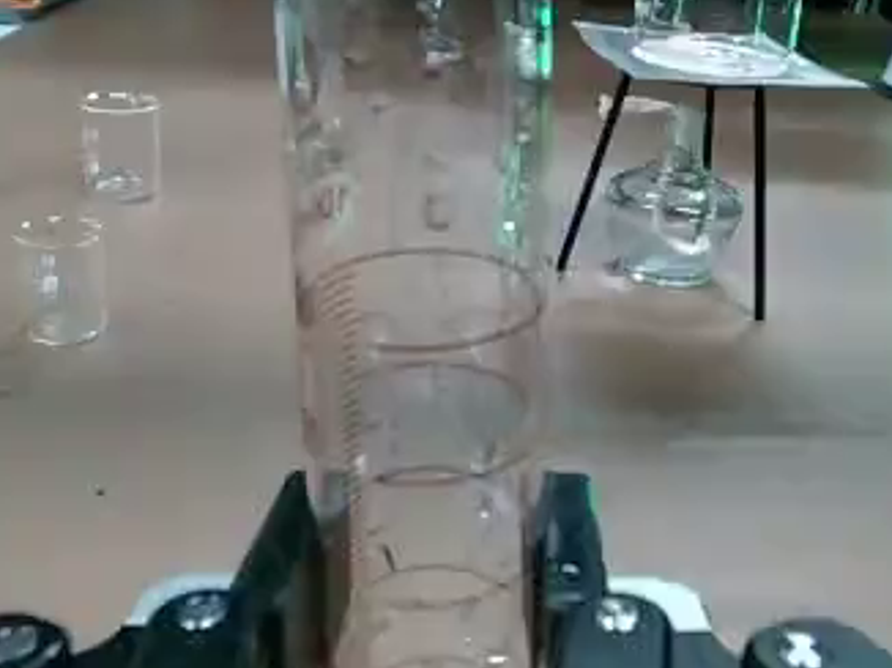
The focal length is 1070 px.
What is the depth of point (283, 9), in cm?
11.5
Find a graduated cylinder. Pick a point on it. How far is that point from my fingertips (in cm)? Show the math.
Where the fingertips would meet: pixel (441, 526), depth ≈ 15.6 cm
Graduated cylinder: pixel (414, 198), depth ≈ 11.6 cm
Ahead = object depth - fingertip depth = 11.6 - 15.6 = -4.0 cm
Right of the fingertips ≈ -0.1 cm
Down from the fingertips ≈ -4.9 cm
Distance = √(ahead² + right² + down²) = √((-4.0)² + (-0.1)² + (-4.9)²) = 6.3 cm
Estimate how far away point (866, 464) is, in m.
0.436
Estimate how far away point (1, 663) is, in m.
0.100
